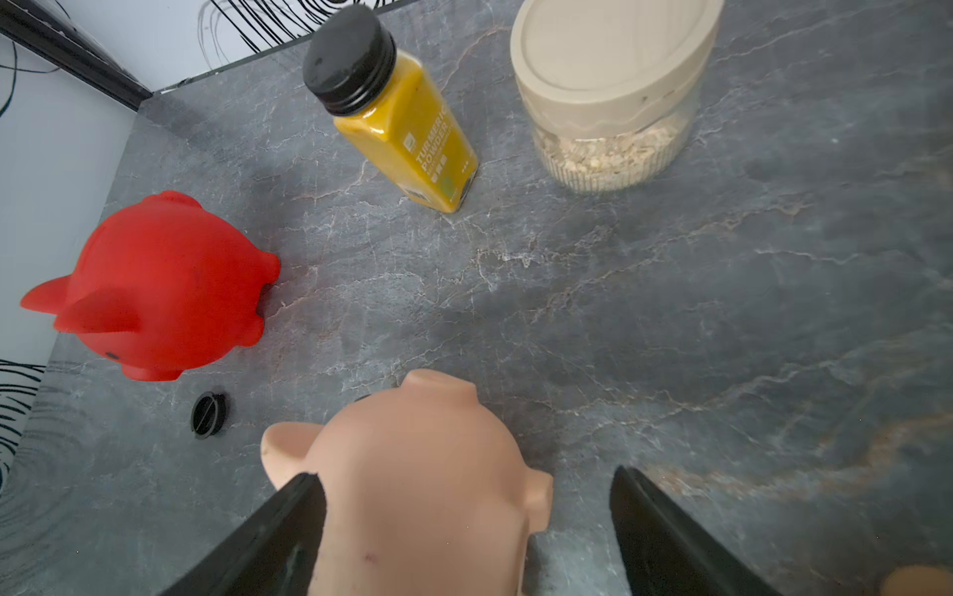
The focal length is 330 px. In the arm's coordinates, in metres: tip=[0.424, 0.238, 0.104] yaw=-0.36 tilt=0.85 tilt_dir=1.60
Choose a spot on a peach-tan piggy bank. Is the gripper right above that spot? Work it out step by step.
Peach-tan piggy bank: pixel (438, 501)
Spot straight below the gripper: (496, 472)
Gap right in the image ≈ -0.015 m
Gap up in the image ≈ -0.007 m
Image right, in the arm's axes = (cos(yaw), sin(yaw)) = (cos(-0.36), sin(-0.36)) = (0.936, -0.352)
Image up, in the arm's axes = (-sin(yaw), cos(yaw)) = (0.352, 0.936)
Move = gap right · image right + gap up · image up = -0.015 · (0.936, -0.352) + (-0.007) · (0.352, 0.936) = (-0.017, -0.001) m
New position = tip + move = (0.424, 0.238) + (-0.017, -0.001) = (0.407, 0.237) m
Distance to move = √((-0.017)² + (-0.001)²) = 0.017 m
Lined up (within 0.02 m)? 0.017 < 0.02, so yes
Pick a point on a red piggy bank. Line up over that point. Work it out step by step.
Red piggy bank: pixel (157, 299)
Spot straight below the gripper: (496, 472)
Gap right in the image ≈ -0.216 m
Gap up in the image ≈ 0.081 m
Image right, in the arm's axes = (cos(yaw), sin(yaw)) = (cos(-0.36), sin(-0.36)) = (0.936, -0.352)
Image up, in the arm's axes = (-sin(yaw), cos(yaw)) = (0.352, 0.936)
Move = gap right · image right + gap up · image up = -0.216 · (0.936, -0.352) + 0.081 · (0.352, 0.936) = (-0.174, 0.152) m
New position = tip + move = (0.424, 0.238) + (-0.174, 0.152) = (0.250, 0.390) m
Distance to move = √((-0.174)² + 0.152²) = 0.231 m
Lined up before moving (within 0.02 m)? 0.231 ≥ 0.02, so no
